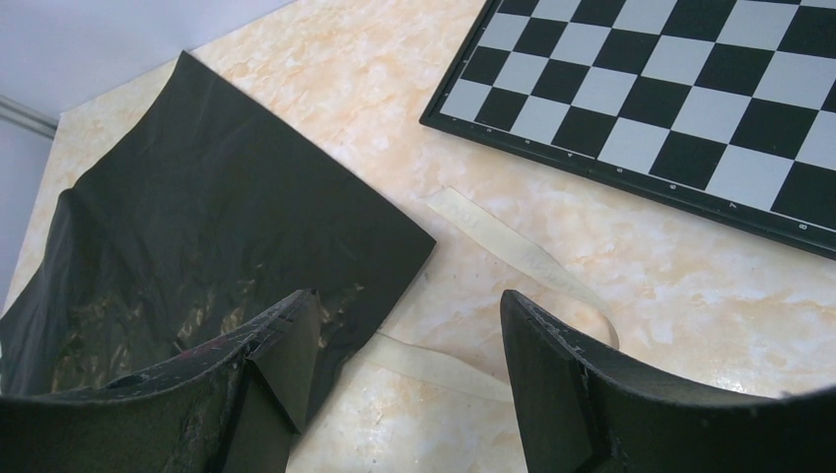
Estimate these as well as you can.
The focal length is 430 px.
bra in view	No.
finger-to-checkerboard @ (x=670, y=89) gap	26.9 cm.
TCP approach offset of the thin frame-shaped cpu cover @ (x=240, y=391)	Thin frame-shaped cpu cover not visible.
